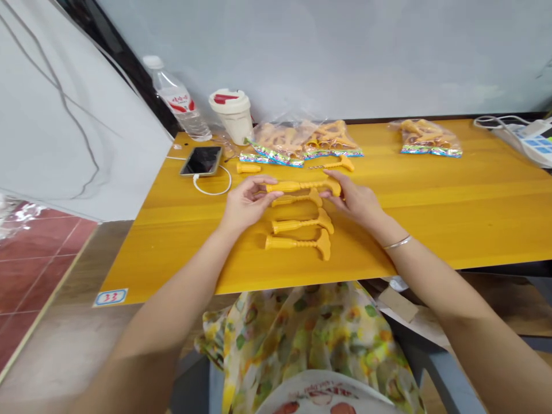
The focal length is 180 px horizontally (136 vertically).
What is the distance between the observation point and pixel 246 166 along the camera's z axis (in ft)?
1.49

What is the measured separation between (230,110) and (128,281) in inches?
18.80

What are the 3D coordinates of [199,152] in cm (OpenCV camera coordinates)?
(-23.9, -23.1, 62.2)

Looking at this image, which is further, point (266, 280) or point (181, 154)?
point (181, 154)

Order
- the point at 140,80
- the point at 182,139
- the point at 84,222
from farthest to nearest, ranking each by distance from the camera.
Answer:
1. the point at 84,222
2. the point at 182,139
3. the point at 140,80

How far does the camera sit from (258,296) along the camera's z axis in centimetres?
49.0

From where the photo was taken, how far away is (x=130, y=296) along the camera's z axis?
1.107ft

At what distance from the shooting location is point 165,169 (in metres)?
0.49

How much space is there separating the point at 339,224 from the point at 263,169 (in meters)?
0.27

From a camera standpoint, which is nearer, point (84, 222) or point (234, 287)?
point (234, 287)

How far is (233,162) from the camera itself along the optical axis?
1.651 ft

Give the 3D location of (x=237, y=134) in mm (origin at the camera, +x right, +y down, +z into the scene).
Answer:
(-96, -248, 484)

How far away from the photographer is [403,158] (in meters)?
0.44

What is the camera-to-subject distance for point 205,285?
28.6 cm

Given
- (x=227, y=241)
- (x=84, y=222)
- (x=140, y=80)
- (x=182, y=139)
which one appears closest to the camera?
(x=227, y=241)

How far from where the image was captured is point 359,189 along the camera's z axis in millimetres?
264

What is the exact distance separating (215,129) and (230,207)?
1.404 ft

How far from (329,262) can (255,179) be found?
0.739ft

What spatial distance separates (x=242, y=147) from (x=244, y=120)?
0.08m

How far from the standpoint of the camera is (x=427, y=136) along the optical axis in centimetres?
43.3

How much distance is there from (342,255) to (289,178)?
0.26 m

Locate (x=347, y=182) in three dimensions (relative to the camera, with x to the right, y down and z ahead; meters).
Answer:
(0.111, -0.050, 0.267)

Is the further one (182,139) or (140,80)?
(182,139)
